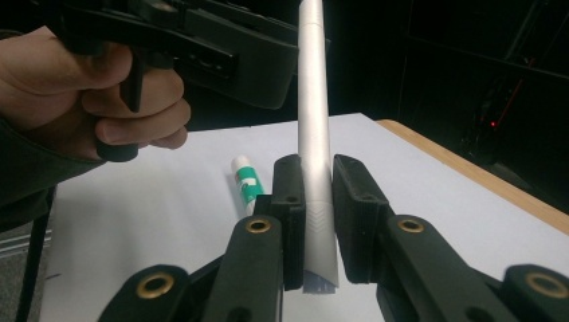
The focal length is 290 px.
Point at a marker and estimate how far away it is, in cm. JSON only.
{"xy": [247, 181], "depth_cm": 30.9}
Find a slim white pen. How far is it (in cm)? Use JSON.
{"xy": [321, 260], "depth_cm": 8.3}
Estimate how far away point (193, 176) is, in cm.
34.3
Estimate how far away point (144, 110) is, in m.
0.165
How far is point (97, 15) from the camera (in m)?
0.089
